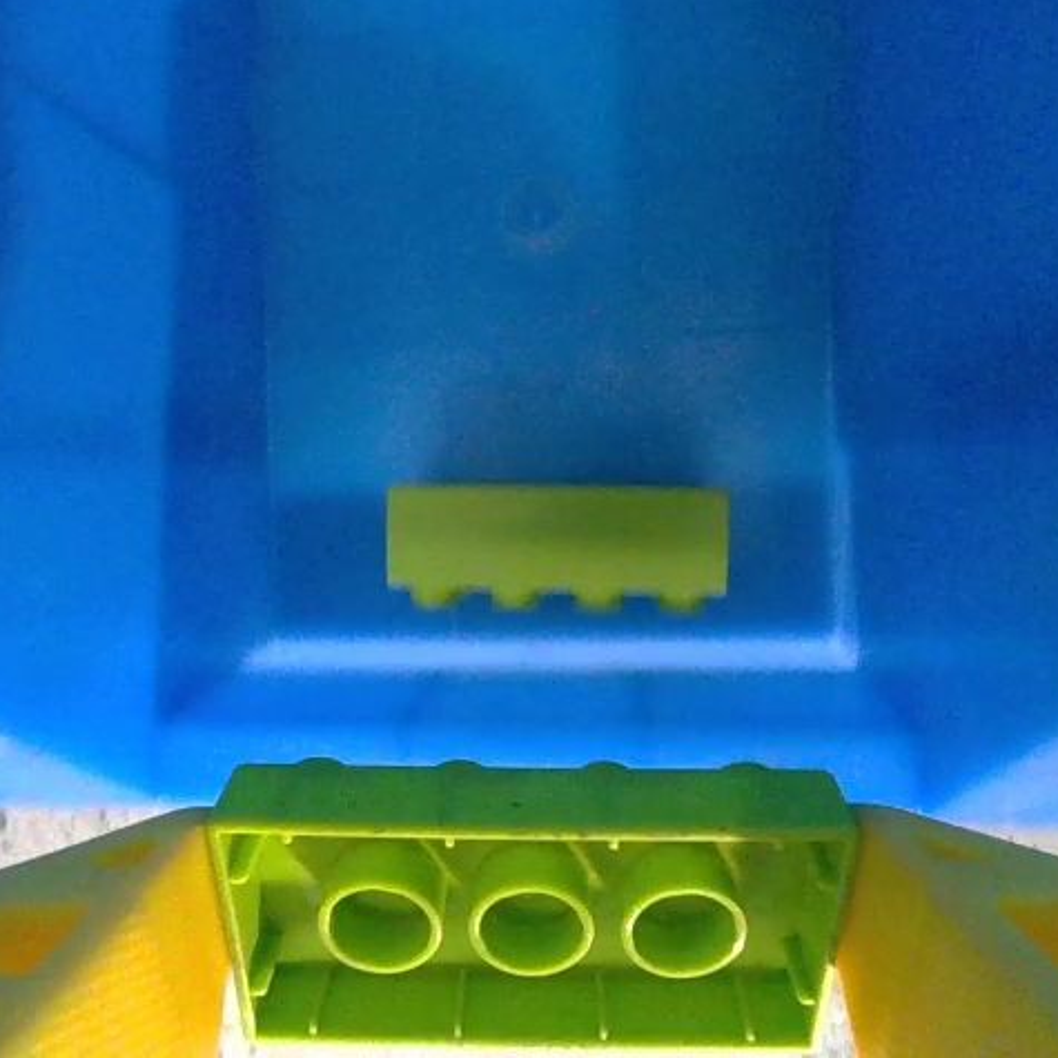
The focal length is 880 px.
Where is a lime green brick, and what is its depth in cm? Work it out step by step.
Location: (451, 903)
Edges: (223, 902), (840, 907)
Apparent size = √((840 − 223)² + (907 − 902)²) = 617 px
Actual size ≈ 6.2 cm
Depth = focal length × actual size ÷ apparent size = 880 × 6.2 ÷ 617 = 8.8 cm
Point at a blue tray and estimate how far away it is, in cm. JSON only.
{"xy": [183, 268], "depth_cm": 16.3}
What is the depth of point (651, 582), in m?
0.163
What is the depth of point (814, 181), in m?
0.182
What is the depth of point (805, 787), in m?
0.089
